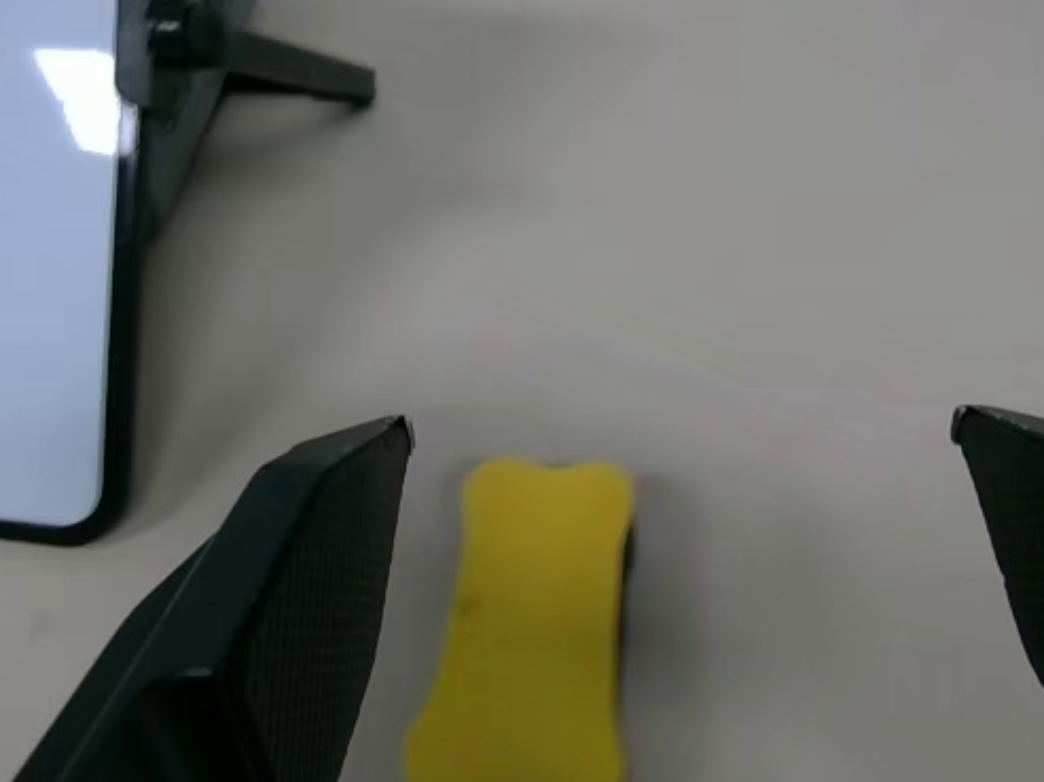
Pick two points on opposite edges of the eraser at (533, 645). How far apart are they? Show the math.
Physical size ≈ 3.2 cm
Edge pixels: (444, 640), (620, 650)
Size in pixels = sqrt((620 - 444)^2 + (650 - 640)^2) = 176 px
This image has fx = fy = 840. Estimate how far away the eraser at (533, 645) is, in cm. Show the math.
Depth = focal length * physical size / size in pixels = 840 * 3.2 / 176 = 15.3 cm
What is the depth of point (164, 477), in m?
0.175
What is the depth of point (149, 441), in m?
0.178
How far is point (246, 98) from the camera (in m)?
0.221
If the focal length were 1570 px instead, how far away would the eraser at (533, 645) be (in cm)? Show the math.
Depth = focal length * physical size / size in pixels = 1570 * 3.2 / 176 = 28.5 cm
